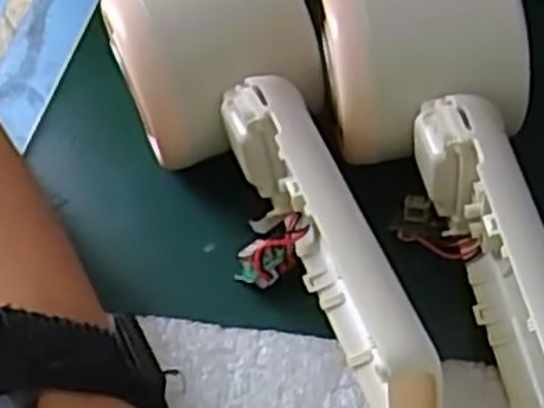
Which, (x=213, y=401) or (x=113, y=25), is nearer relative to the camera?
(x=213, y=401)

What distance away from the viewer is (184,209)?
10.96 inches

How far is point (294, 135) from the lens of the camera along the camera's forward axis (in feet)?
0.73

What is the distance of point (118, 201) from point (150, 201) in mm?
13

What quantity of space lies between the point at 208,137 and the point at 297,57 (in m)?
0.04

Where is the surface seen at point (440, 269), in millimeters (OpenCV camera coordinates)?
(48, 18, 243)

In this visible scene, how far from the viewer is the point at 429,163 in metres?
0.23

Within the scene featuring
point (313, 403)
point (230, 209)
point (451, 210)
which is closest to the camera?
point (313, 403)

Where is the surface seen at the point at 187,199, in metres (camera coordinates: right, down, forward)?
(-0.027, -0.001, 0.279)

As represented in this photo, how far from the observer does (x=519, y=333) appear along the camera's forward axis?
0.727ft

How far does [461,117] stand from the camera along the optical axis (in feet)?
0.73

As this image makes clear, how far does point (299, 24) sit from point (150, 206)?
0.08 meters

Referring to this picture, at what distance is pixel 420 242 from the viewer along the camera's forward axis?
250mm

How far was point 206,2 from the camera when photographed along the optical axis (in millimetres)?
267

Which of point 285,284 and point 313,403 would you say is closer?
point 313,403

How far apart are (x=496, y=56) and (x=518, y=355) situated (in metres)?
0.09

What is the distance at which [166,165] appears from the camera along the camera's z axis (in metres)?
0.28

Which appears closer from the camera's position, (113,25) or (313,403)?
(313,403)

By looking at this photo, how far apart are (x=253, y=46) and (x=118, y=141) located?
64 millimetres

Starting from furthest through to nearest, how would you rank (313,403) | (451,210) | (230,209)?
(230,209)
(451,210)
(313,403)

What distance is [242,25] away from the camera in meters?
0.26

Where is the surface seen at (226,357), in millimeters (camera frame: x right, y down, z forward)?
(-12, 41, 234)

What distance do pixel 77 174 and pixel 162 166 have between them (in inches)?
1.38
